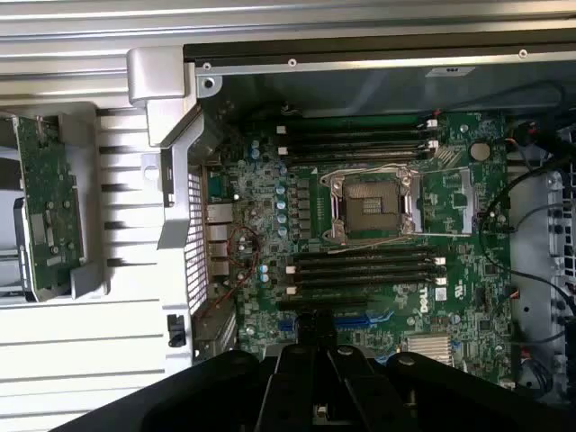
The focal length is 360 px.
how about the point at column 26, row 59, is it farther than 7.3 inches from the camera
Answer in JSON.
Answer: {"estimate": true}
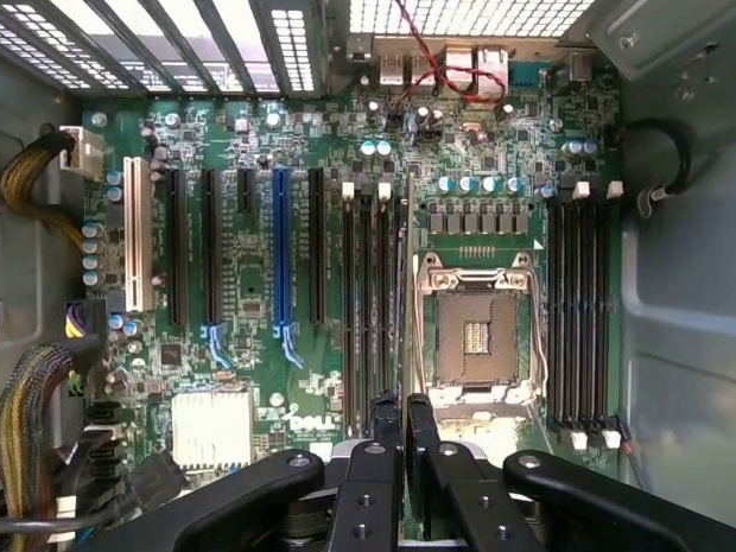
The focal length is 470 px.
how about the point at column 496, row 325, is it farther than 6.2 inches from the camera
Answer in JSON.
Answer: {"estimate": true}
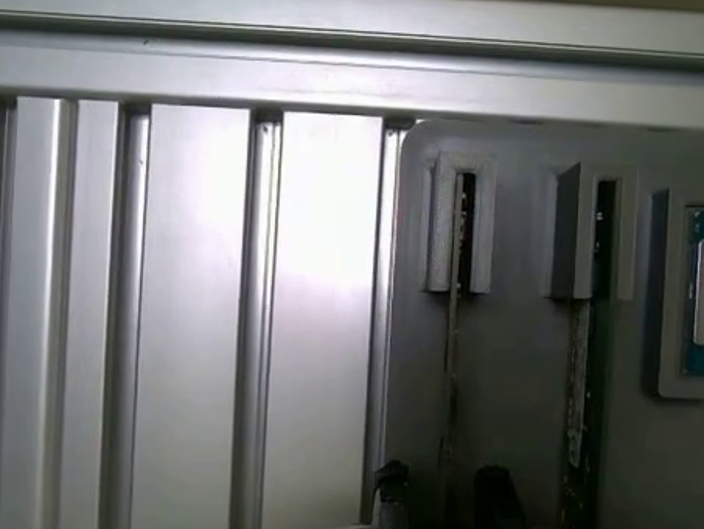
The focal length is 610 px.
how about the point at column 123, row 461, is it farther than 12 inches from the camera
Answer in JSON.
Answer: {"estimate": false}
